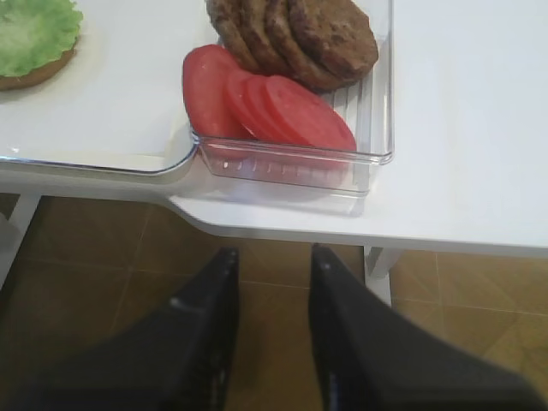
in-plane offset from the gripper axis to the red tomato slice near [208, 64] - Left by 0.044 m; up by 0.044 m.
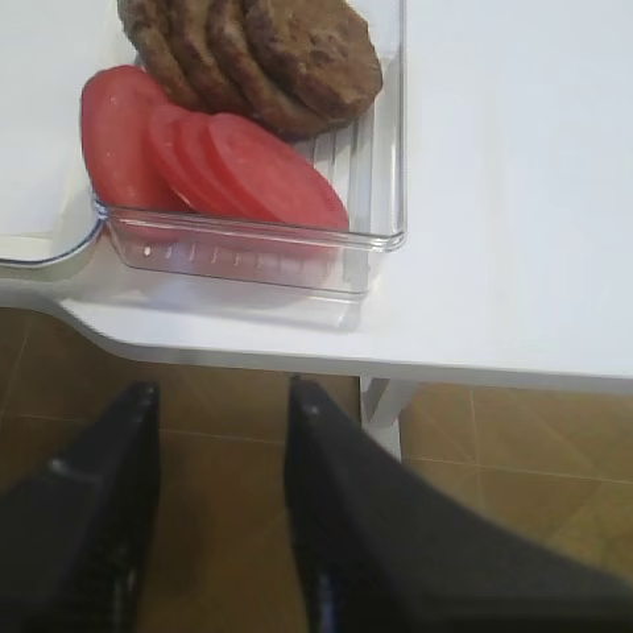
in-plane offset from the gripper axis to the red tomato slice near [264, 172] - Right by 0.020 m; up by 0.013 m.
